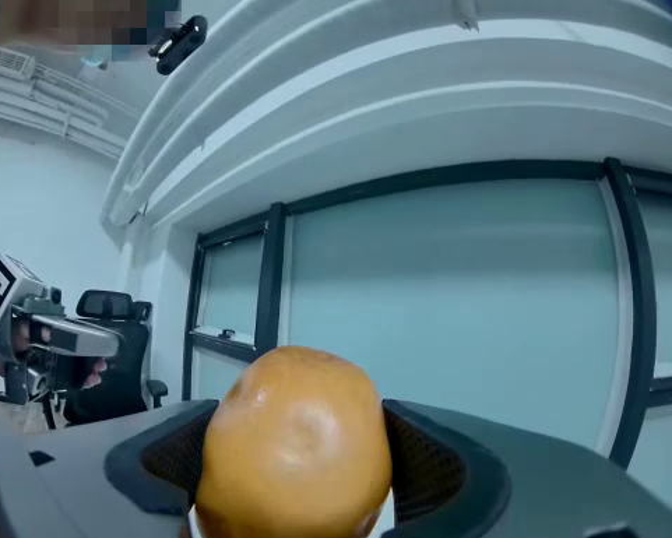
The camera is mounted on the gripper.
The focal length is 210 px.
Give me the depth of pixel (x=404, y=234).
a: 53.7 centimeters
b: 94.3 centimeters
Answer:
b
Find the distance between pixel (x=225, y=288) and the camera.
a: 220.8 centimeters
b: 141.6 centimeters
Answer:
b
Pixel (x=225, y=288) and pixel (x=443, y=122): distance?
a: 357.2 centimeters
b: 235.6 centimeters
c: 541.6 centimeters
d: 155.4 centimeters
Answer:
d
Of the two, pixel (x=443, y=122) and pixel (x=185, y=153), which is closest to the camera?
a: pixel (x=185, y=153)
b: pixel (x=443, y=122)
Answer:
b
